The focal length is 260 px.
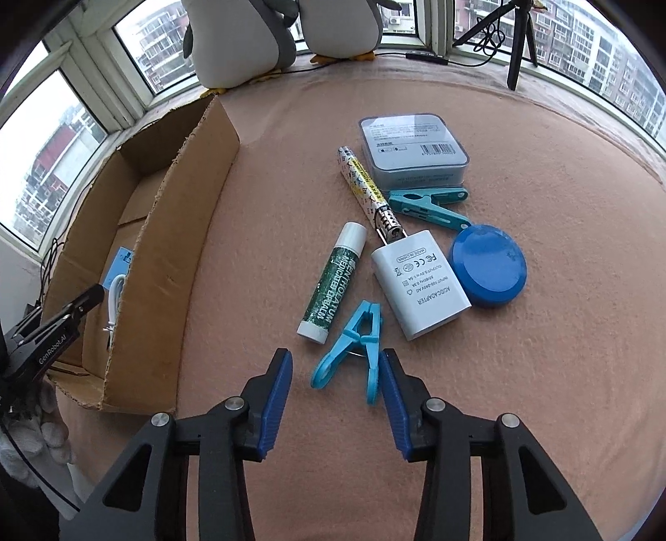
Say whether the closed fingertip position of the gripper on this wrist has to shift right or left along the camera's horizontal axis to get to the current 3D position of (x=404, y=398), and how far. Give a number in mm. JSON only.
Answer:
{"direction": "right", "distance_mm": 23}

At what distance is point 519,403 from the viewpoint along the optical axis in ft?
0.34

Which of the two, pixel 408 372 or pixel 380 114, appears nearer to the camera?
pixel 408 372

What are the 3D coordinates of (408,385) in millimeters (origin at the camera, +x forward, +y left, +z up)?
(88, -28, -36)

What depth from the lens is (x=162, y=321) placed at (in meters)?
0.13

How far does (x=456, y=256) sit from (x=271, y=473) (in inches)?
6.22

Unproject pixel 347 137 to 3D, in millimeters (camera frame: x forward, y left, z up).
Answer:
(197, -12, 132)

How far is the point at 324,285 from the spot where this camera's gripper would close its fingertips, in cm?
3.9

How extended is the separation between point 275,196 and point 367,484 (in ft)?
0.65

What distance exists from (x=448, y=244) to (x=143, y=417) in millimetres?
246

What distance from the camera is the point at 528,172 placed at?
6.19 inches

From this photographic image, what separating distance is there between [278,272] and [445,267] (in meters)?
0.10

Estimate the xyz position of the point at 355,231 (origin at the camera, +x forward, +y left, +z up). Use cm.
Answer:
(14.2, -1.2, 3.2)

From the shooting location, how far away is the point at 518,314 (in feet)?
0.40

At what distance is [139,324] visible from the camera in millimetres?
106

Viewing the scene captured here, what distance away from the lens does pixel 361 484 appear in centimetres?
10.4

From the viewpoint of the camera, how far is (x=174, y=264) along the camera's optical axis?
0.452 feet

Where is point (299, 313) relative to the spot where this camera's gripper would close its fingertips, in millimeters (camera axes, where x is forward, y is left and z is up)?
(16, 21, 23)

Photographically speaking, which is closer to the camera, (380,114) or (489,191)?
(489,191)

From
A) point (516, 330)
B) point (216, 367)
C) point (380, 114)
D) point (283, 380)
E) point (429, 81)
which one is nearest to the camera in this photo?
point (283, 380)

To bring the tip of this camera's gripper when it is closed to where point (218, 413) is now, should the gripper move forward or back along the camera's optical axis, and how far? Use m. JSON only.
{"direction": "back", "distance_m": 0.060}

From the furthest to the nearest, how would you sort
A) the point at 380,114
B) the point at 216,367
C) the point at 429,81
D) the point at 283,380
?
the point at 429,81
the point at 380,114
the point at 216,367
the point at 283,380

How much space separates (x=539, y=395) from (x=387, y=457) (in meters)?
0.09

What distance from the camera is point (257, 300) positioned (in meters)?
0.15

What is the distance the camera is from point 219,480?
0.147 feet

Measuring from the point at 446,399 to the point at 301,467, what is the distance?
0.08 m

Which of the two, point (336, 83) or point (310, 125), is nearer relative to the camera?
point (310, 125)
